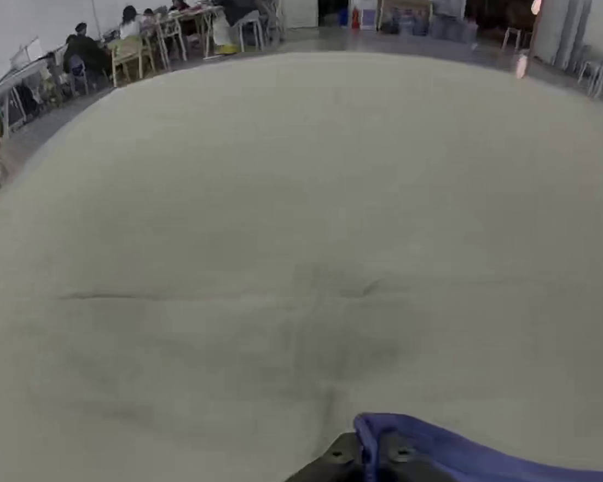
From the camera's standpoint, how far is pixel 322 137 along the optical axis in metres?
0.404

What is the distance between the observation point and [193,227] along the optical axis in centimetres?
29.8

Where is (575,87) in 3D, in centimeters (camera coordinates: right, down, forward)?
(398.0, -270.3, 321.6)

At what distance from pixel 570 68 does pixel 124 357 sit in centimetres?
700.1

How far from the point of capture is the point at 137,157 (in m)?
0.454

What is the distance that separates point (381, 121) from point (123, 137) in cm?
47.8

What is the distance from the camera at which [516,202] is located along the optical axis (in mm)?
279

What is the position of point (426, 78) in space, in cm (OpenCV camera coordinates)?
(26.2, -38.5, 62.1)

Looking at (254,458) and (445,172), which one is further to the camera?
(445,172)

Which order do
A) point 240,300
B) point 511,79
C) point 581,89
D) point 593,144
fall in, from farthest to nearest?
point 581,89
point 511,79
point 593,144
point 240,300

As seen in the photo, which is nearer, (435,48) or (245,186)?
(245,186)

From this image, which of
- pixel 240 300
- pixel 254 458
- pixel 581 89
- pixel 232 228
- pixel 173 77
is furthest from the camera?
pixel 581 89

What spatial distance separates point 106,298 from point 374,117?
1.365ft

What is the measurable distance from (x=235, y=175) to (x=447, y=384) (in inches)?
11.89

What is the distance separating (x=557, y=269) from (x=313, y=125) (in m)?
0.360

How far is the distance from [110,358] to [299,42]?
515.4 centimetres

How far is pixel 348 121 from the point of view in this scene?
438mm

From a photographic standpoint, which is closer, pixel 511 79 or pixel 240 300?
pixel 240 300

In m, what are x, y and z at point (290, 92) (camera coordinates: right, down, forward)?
(-0.031, -0.289, 0.572)

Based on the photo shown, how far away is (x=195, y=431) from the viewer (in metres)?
0.180

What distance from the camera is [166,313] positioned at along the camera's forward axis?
0.245m

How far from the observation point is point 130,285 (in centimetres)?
25.6

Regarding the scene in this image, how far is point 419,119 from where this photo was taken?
17.20 inches
